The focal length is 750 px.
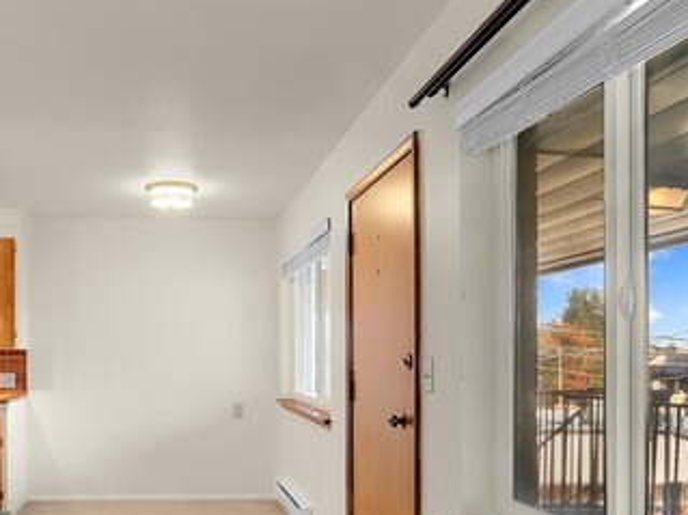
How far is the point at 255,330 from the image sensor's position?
6.19m

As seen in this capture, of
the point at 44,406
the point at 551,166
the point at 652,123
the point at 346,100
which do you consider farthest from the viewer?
the point at 44,406

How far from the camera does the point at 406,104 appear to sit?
2.92 meters

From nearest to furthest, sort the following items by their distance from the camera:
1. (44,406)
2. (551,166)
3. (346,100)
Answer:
(551,166)
(346,100)
(44,406)

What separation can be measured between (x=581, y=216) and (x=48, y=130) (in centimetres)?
272

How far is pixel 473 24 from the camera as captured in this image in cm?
230

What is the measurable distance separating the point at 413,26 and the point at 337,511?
2505 millimetres

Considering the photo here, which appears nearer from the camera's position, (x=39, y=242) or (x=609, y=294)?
(x=609, y=294)

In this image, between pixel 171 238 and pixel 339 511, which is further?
pixel 171 238

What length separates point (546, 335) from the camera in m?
2.10

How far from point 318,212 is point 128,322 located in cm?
226

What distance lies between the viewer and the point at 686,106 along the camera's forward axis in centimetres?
161

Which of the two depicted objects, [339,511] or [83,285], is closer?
[339,511]

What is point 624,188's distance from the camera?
1746 millimetres

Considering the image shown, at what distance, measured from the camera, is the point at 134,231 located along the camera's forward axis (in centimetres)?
610

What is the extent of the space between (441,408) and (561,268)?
0.70 meters

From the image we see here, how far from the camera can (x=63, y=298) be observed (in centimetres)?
592

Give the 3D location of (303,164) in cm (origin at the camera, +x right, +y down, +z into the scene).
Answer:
(-26, -54, 452)

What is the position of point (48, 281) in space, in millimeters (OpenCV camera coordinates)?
(-2429, 191, 5915)

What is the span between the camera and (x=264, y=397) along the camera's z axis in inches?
243

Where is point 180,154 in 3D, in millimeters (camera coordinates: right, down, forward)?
(-921, -573, 4160)

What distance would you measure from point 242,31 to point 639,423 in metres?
1.76

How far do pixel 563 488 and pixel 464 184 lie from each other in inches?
36.4
